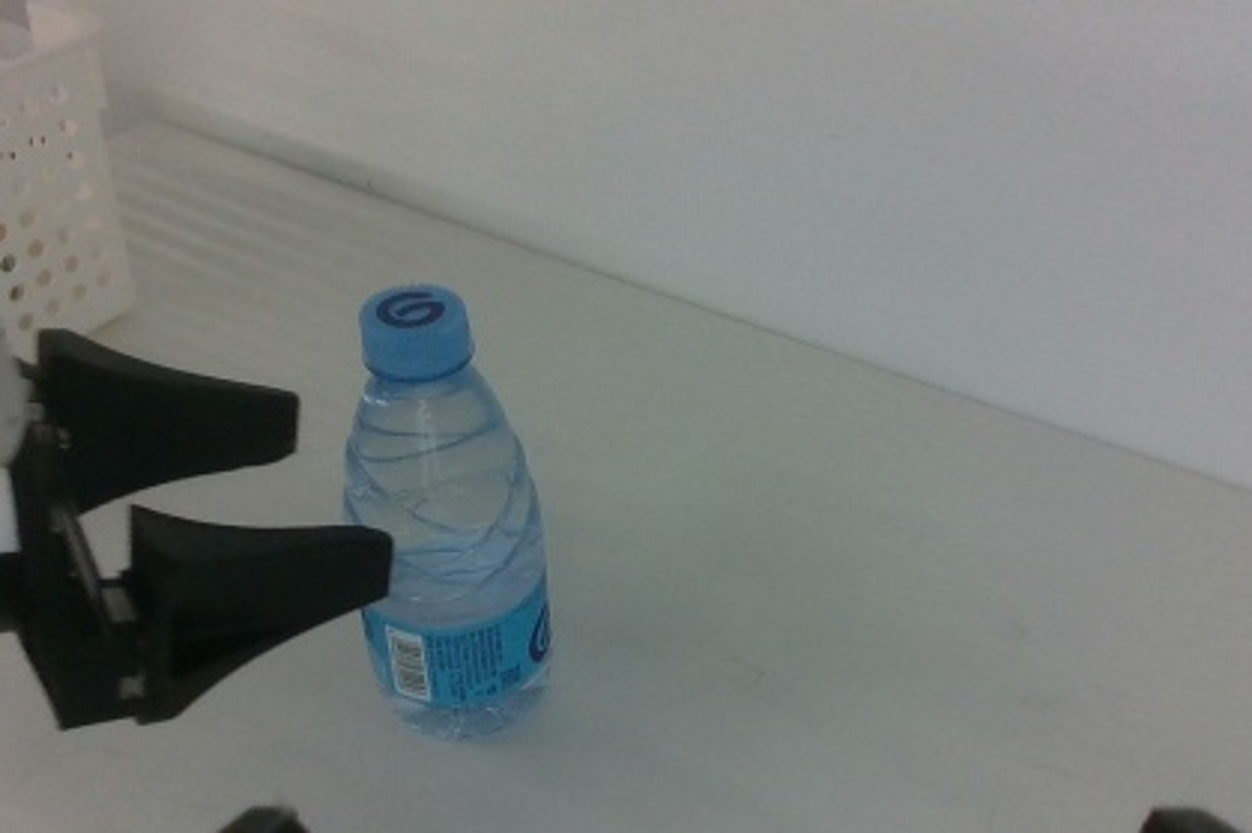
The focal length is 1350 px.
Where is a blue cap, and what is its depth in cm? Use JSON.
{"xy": [413, 323], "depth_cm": 39.2}
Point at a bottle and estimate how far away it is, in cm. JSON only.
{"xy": [440, 491], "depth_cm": 41.5}
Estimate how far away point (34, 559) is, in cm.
32.2
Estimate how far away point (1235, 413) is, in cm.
58.0
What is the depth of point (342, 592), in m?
0.362
